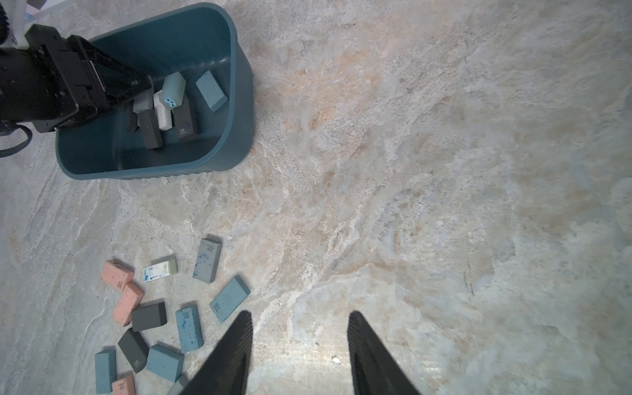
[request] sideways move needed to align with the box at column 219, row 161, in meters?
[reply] Left by 0.086 meters.
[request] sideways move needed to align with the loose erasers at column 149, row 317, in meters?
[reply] Left by 0.188 meters.
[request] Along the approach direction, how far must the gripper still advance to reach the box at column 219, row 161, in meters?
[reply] 0.153 meters.
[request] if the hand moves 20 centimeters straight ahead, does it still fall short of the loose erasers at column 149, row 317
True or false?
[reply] False.
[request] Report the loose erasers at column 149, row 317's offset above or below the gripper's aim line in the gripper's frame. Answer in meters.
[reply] Down by 0.157 meters.
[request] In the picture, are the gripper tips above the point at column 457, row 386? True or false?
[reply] True.
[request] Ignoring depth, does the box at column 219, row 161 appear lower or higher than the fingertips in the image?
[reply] Higher.
